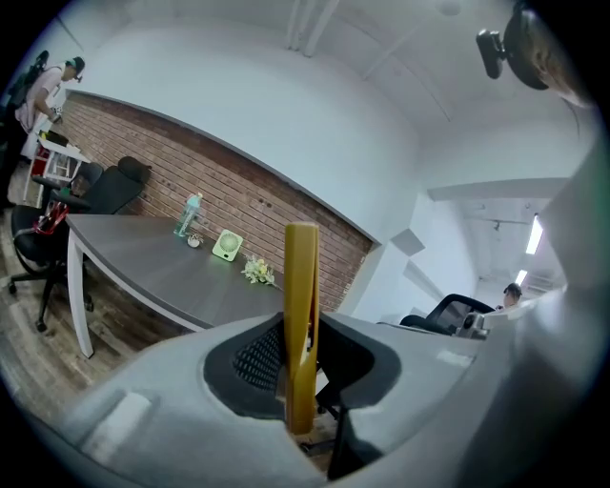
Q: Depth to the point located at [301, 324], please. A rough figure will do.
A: Approximately 8 cm.
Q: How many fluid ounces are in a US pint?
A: There are 16 US fluid ounces in a US pint.
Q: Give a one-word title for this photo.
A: Workspace
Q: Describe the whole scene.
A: A wide, rounded camera view takes in a room with white upper walls, a brick-patterned section and a wood-look floor. A dark-topped table holds a clear bottle, a light green square object and some pale flowers, with black office chairs nearby. A person in a cap stands at the far left, and another person's head is visible in the background on the right.
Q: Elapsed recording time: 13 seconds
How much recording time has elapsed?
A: 13 seconds
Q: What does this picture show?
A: It shows a fisheye view of an office-like room, with a yellow object upright in front of the camera, a dark-topped table and a brick-patterned wall behind it.
